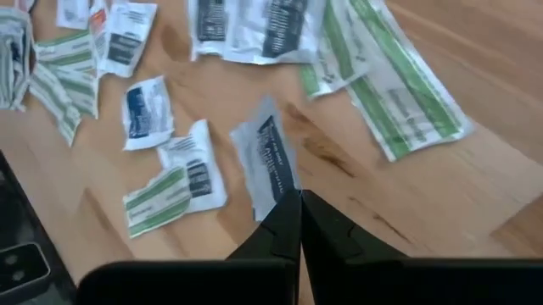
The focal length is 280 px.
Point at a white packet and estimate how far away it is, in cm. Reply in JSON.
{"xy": [185, 152], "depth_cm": 18.2}
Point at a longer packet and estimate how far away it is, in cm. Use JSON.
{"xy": [266, 153], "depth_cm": 14.6}
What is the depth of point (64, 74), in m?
0.25
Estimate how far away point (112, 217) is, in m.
0.23
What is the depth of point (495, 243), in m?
0.11
